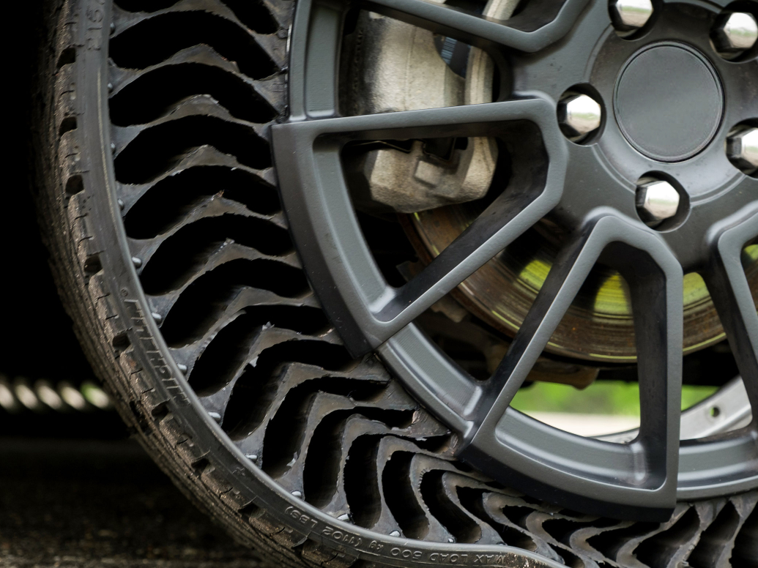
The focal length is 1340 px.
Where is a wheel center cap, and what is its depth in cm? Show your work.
Pixel: (669, 102)
Edge pixels: (662, 44), (675, 160)
Size in the image = √((675 − 662)² + (160 − 44)²) = 117 px
Actual size ≈ 6.7 cm
Distance from the camera = focal length × actual size ÷ size in the image = 1340 × 6.7 ÷ 117 = 76.7 cm
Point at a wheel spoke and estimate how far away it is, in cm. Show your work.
Pixel: (343, 228)
Edge pixels: (301, 250), (565, 140)
Size in the image = √((565 − 301)² + (250 − 140)²) = 286 px
Actual size ≈ 15.2 cm
Distance from the camera = focal length × actual size ÷ size in the image = 1340 × 15.2 ÷ 286 = 71.2 cm
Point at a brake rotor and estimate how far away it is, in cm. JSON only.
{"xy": [606, 288], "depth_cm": 85.3}
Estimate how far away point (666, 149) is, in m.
0.770
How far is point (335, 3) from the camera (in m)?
0.703
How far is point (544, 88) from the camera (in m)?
0.734
